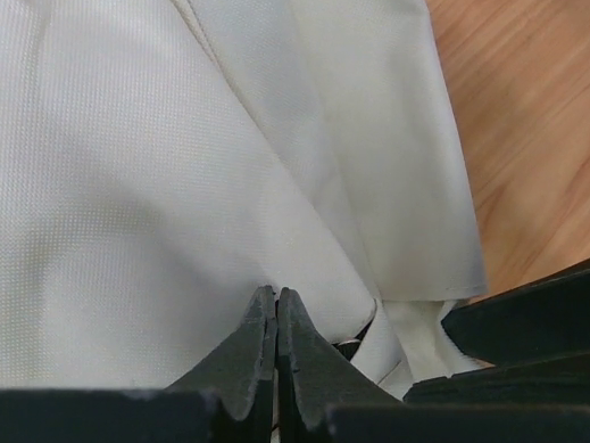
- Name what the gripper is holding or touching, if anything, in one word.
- Fabric
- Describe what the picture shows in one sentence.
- A dark gripper reaches over a piece of white fabric with folds and seams, lying on a wooden surface, with another dark object at the lower right.
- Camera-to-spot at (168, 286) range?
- Estimated at 14.7 centimetres.
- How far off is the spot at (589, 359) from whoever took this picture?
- The spot at (589, 359) sits about 11.1 centimetres away.
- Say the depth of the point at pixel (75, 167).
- Around 14.1 centimetres.
